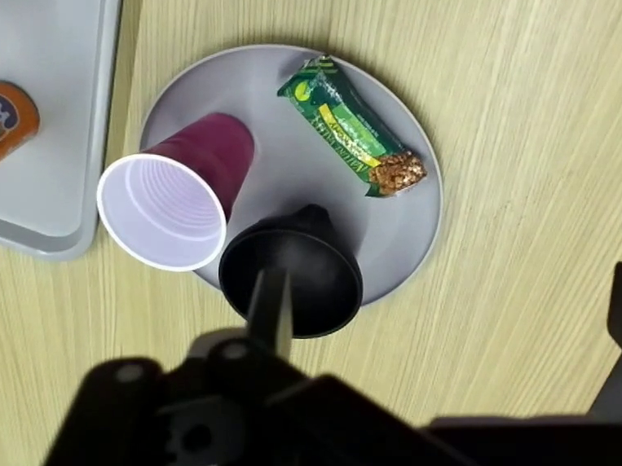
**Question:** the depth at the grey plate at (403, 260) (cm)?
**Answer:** around 53.0 cm

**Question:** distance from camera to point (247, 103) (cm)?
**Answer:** around 48.2 cm

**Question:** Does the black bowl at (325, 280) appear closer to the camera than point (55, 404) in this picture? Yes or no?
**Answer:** yes

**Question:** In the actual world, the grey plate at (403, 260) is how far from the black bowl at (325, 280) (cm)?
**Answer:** around 7.2 cm

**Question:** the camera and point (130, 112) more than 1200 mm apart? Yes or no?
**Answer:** no

